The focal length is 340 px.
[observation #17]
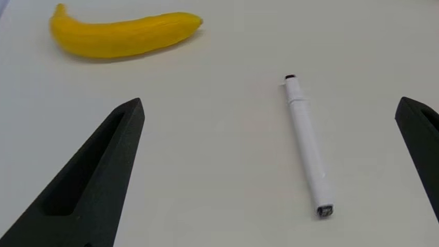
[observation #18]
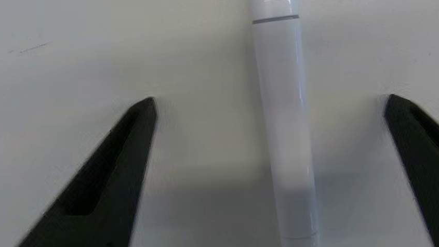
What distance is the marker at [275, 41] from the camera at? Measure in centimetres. 11.7 cm.
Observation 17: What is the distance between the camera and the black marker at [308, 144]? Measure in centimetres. 31.3 cm.
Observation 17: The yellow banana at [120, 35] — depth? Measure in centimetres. 39.5 cm.
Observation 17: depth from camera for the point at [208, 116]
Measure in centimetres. 34.8 cm.
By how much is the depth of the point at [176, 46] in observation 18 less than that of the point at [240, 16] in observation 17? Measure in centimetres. 31.5 cm.
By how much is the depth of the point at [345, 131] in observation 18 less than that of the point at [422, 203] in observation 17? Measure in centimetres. 14.2 cm.
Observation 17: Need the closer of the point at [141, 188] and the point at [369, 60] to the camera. The point at [141, 188].
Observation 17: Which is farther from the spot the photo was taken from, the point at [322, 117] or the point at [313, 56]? The point at [313, 56].
